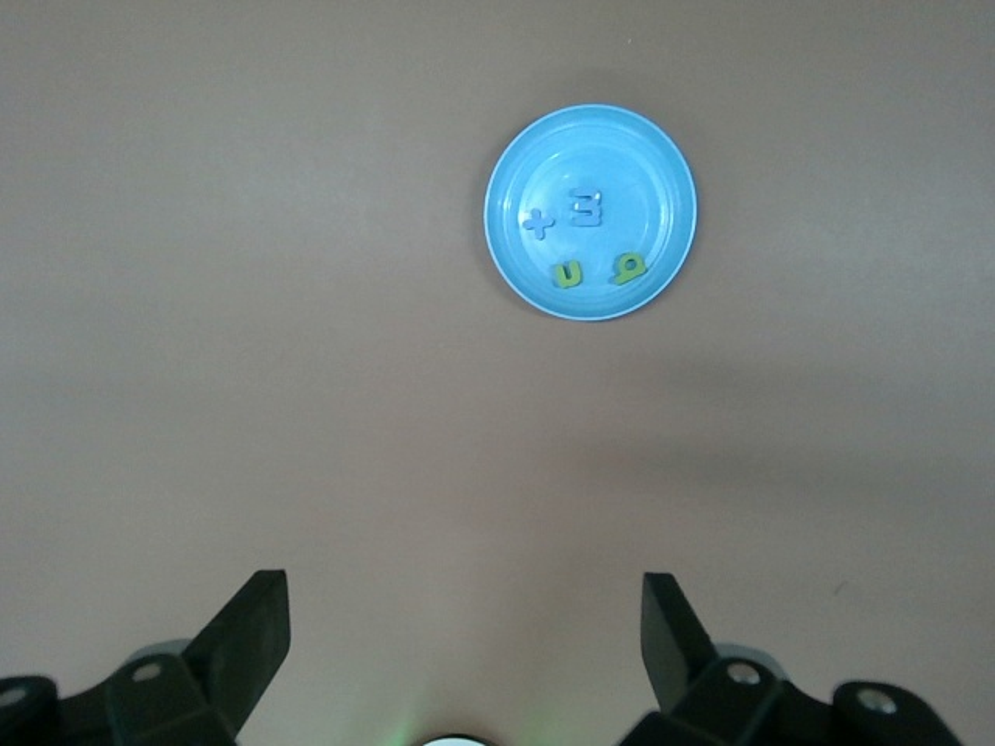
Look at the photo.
> If the gripper fingers can only open to 4 inches, is the blue plate at pixel 593,202 narrow enough to fit between them? Yes or no?
No.
> Camera directions only: what left/right, up/down and forward/back move takes the blue plate at pixel 593,202 to the small green letter at pixel 630,264? (Unit: inches) Positive means right and down and forward.
+1.5, +2.3, +0.3
